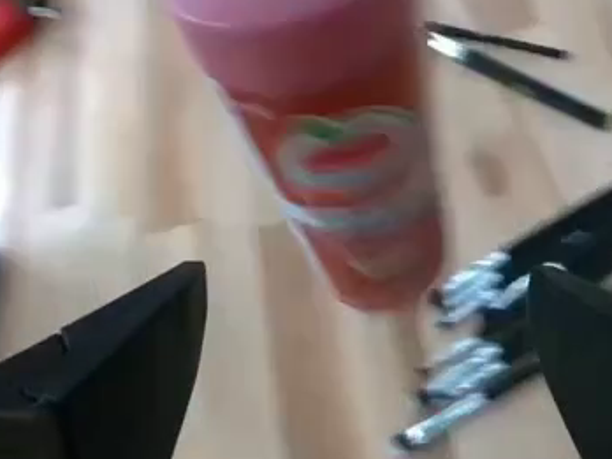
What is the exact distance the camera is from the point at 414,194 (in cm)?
13.2

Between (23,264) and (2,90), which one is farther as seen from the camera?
(2,90)

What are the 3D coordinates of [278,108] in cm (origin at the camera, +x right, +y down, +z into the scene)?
(-0.5, -2.3, 10.5)

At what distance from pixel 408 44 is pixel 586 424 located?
0.234 feet

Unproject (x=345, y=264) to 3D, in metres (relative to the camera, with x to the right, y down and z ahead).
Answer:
(0.010, 0.009, 0.143)

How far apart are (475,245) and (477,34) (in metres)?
0.159

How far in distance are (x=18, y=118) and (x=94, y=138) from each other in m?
0.090

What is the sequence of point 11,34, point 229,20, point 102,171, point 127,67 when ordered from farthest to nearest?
1. point 11,34
2. point 127,67
3. point 102,171
4. point 229,20

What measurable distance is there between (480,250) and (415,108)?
0.226 meters

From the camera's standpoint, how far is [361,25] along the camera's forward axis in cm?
9.4

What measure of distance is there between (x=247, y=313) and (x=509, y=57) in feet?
0.793

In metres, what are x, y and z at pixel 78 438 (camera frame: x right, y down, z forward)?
(-0.024, 0.022, 0.063)

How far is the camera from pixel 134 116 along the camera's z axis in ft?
1.479

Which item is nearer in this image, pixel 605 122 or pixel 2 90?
pixel 605 122

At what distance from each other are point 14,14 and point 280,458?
459 millimetres

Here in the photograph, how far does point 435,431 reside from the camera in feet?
0.948

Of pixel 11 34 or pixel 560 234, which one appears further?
pixel 11 34

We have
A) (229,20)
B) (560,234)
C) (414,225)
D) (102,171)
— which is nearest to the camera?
(229,20)

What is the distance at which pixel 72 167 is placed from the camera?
0.445 metres

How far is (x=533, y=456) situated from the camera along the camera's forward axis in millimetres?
275

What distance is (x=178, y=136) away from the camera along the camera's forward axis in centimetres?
42.9

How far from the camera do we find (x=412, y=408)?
0.985 ft

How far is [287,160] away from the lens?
11.7cm
